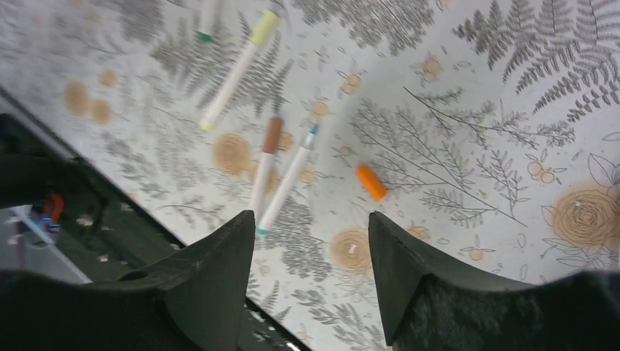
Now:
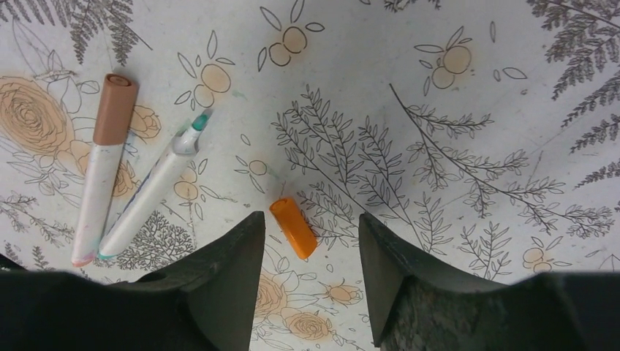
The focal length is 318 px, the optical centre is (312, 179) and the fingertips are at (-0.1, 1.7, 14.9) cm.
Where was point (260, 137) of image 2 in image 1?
[344, 132]
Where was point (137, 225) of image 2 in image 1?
[278, 208]
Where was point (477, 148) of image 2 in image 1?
[462, 106]
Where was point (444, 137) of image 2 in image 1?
[441, 105]
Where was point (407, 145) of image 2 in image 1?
[423, 115]
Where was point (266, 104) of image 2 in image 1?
[345, 114]
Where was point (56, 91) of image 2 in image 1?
[245, 136]
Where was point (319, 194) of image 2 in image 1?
[382, 159]
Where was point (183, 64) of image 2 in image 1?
[304, 106]
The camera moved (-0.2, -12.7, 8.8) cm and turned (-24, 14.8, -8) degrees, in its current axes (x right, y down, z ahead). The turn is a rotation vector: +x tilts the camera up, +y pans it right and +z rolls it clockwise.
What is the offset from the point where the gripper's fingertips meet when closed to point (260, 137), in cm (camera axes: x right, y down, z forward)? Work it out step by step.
Same point in image 1: (344, 132)
Lens distortion: small
With the camera's turn undone = (344, 132) rotated by (24, -14.8, 8) degrees = (277, -24)
Disparity in y = -24 - 137 = -161 px
Pixels from centre = -24 - 179 = -203 px
Depth = (focal length · move down - pixels from centre · move ahead) / disparity = (318 · (-12.7) - (-203) · 8.8) / (-161) = (-4038.6 - (-1786.4)) / (-161) = -2252.2 / (-161) = 14.0 cm
Right of the camera = (x - centre x) · depth / focal length = (260 - 312) · 14.0 / 318 = -2.3 cm
Down from the camera = (y - centre y) · depth / focal length = (137 - 179) · 14.0 / 318 = -1.8 cm
Offset = (right, down, depth) - fingertips = (-2.3, -1.8, 14.0) - (-0.1, 1.7, 14.9) = (-2.2, -3.5, -0.9) cm
Between the fingers? no
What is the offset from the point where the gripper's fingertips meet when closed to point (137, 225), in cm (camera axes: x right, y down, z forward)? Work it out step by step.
Same point in image 1: (278, 208)
Lens distortion: small
With the camera's turn undone = (278, 208) rotated by (24, -14.8, 8) degrees = (191, 55)
Disparity in y = 55 - 225 = -170 px
Pixels from centre = 55 - 179 = -124 px
Depth = (focal length · move down - pixels from centre · move ahead) / disparity = (318 · (-12.7) - (-124) · 8.8) / (-170) = (-4038.6 - (-1091.2)) / (-170) = -2947.4 / (-170) = 17.3 cm
Right of the camera = (x - centre x) · depth / focal length = (137 - 312) · 17.3 / 318 = -9.5 cm
Down from the camera = (y - centre y) · depth / focal length = (225 - 179) · 17.3 / 318 = 2.5 cm
Offset = (right, down, depth) - fingertips = (-9.5, 2.5, 17.3) - (-0.1, 1.7, 14.9) = (-9.4, 0.8, 2.4) cm
Between the fingers? no
